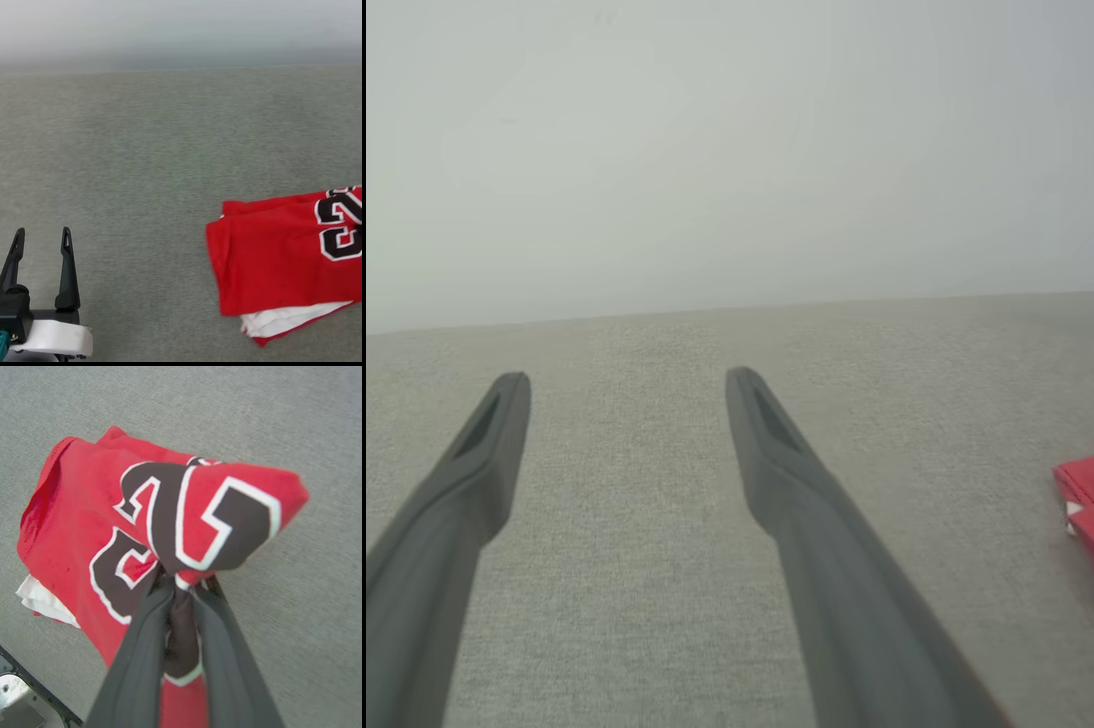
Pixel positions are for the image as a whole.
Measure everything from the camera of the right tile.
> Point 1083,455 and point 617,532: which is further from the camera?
Point 1083,455, it's more distant.
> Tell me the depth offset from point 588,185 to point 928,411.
Just about -22.6 cm.
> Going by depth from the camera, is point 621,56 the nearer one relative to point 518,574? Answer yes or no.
no
